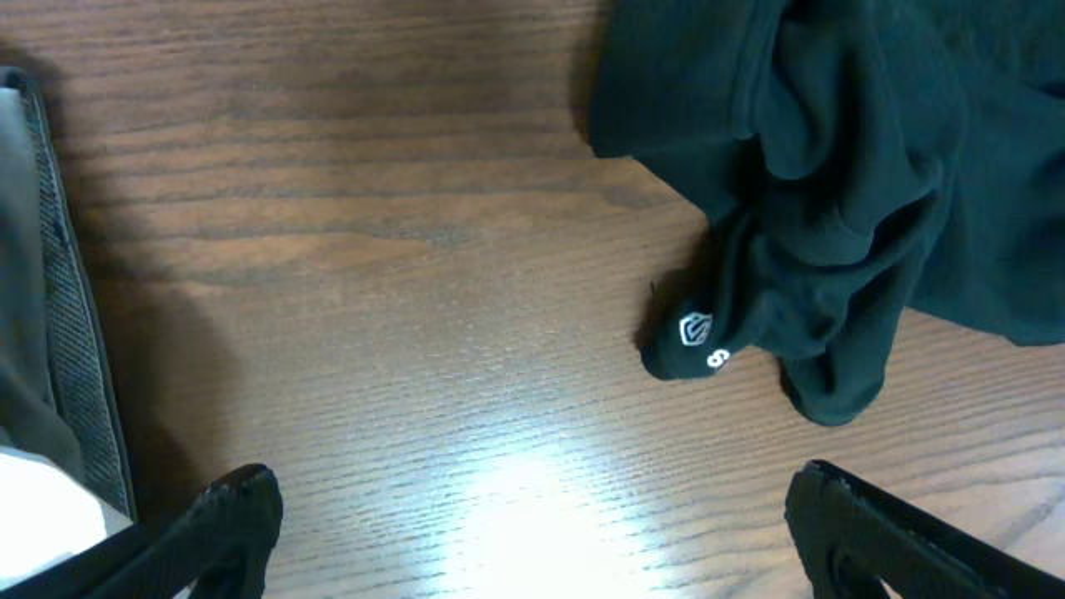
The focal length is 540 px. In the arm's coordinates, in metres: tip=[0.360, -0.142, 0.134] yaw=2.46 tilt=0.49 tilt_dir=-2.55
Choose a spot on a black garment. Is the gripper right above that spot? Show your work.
Black garment: at (859, 147)
Spot straight below the gripper: (480, 380)
Error right in the picture ≈ 0.120 m
Error up in the picture ≈ 0.088 m
Picture right, in the arm's axes = (cos(yaw), sin(yaw)) = (cos(2.46), sin(2.46)) = (-0.777, 0.630)
Picture up, in the arm's axes = (-sin(yaw), cos(yaw)) = (-0.630, -0.777)
Move = error right × picture right + error up × picture up = 0.120 × (-0.777, 0.630) + 0.088 × (-0.630, -0.777) = (-0.149, 0.007) m
New position = tip + move = (0.360, -0.142) + (-0.149, 0.007) = (0.211, -0.135) m
Distance to move = √((-0.149)² + 0.007²) = 0.149 m
Lined up (within 0.02 m)? 0.149 ≥ 0.02, so no
